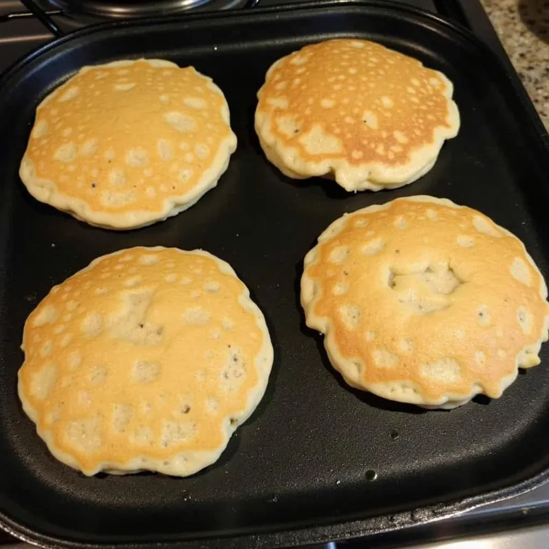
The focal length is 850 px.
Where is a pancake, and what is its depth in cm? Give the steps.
Position in the image: (144, 362)
Endpoints: (27, 412), (261, 315)
Size in pixels = sqrt((261 - 27)^2 + (412 - 315)^2) = 253 px
True size: about 11.3 cm
Distance from the camera = focal length * true size / size in pixels = 850 * 11.3 / 253 = 38.0 cm
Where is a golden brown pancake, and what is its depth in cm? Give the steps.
Position in the image: (129, 143)
Endpoints: (20, 170), (228, 117)
Size in pixels = sqrt((228 - 20)^2 + (170 - 117)^2) = 215 px
True size: about 10.8 cm
Distance from the camera = focal length * true size / size in pixels = 850 * 10.8 / 215 = 42.7 cm
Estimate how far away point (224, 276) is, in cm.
40.5
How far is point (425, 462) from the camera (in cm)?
37.8
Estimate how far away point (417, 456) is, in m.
0.379
